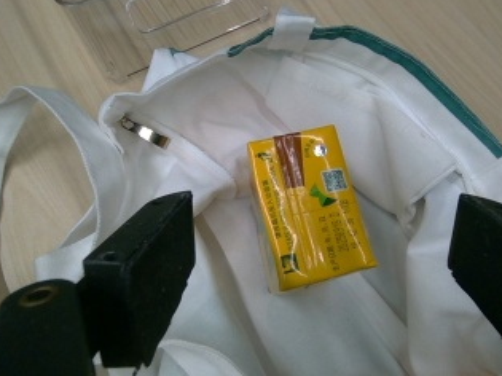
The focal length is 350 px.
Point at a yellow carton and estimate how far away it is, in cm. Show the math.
Location: (314, 246)
Opposite edges: (287, 135), (324, 280)
Apparent size = √((324 − 287)² + (280 − 135)²) = 150 px
True size ≈ 6.2 cm
Depth = focal length × true size ÷ apparent size = 350 × 6.2 ÷ 150 = 14.5 cm
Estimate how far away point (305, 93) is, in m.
0.238
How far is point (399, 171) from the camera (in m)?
0.211
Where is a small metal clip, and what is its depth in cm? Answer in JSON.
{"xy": [145, 133], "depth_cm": 23.1}
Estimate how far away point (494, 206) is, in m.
0.085
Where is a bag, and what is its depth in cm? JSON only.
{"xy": [388, 321], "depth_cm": 23.2}
